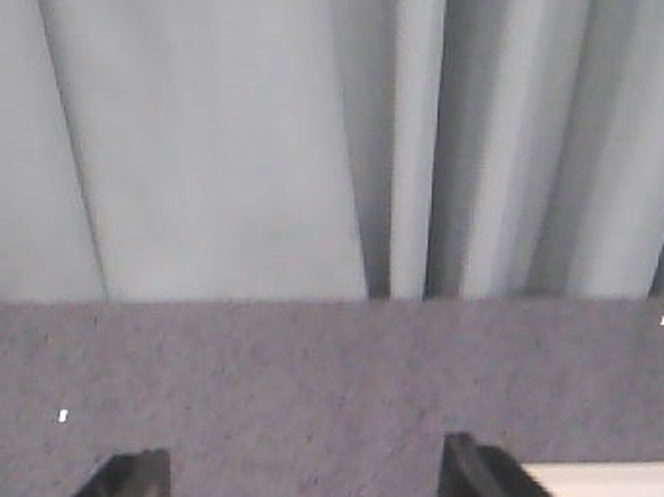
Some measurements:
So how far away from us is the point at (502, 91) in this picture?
63.7cm
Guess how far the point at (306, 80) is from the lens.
60.1cm
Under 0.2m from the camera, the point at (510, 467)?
yep
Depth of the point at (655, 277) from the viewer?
75.5cm
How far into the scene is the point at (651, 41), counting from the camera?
62.5cm
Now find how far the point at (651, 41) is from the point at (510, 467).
56.9cm
